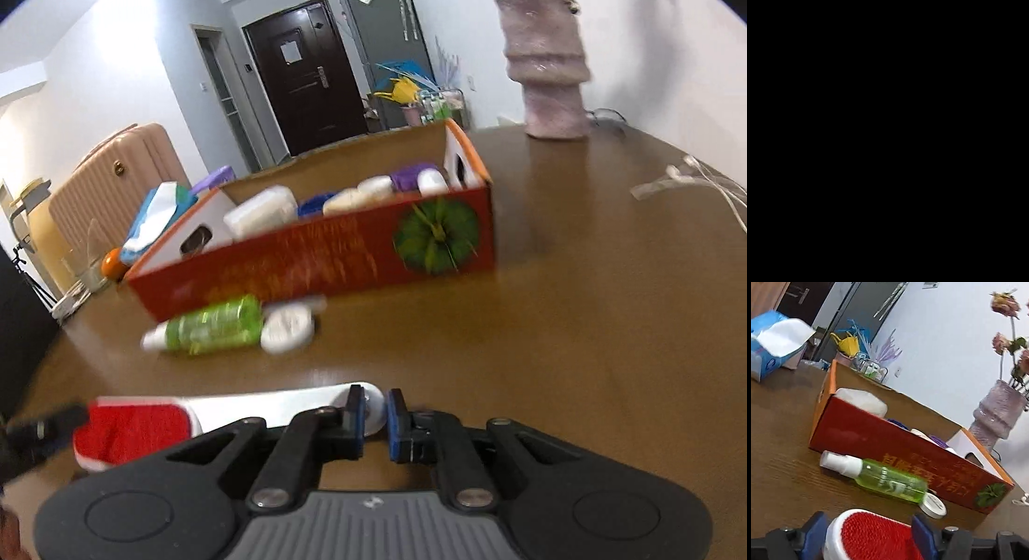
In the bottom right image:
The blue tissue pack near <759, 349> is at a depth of 0.339 meters.
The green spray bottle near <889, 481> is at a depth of 0.268 meters.
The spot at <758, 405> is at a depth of 0.305 meters.
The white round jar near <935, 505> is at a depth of 0.303 meters.
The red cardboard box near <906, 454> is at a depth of 0.305 meters.
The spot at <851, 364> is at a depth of 2.402 meters.
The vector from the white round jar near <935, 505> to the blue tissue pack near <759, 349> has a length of 0.340 meters.
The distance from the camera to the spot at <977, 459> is 0.481 meters.
